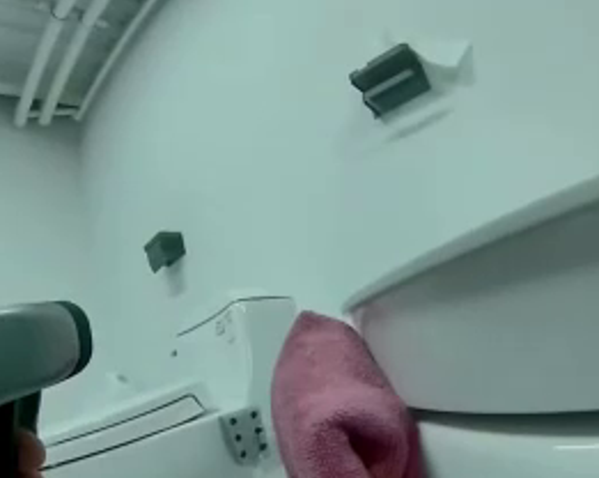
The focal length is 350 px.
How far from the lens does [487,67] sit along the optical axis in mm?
758

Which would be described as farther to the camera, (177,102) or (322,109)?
(177,102)

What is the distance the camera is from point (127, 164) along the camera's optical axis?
197.1cm

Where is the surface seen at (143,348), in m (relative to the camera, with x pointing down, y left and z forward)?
(0.546, 0.862, 1.788)

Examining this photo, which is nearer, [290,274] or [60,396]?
[290,274]

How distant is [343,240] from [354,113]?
1.168ft

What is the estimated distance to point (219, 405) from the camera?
0.656 m

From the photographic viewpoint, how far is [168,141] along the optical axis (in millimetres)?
1664

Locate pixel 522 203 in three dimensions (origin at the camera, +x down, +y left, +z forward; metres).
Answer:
(-0.101, -0.472, 0.679)

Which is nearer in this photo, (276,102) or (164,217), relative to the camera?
(276,102)

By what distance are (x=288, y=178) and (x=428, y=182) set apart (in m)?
0.461

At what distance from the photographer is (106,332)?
85.35 inches

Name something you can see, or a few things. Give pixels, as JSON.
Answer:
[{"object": "pink cloth", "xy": [340, 437]}]

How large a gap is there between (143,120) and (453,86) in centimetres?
160.3

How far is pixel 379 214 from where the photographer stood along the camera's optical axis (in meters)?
0.912

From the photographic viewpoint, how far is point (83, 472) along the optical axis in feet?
1.407

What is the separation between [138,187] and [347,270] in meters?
1.361

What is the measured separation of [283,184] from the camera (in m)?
1.148
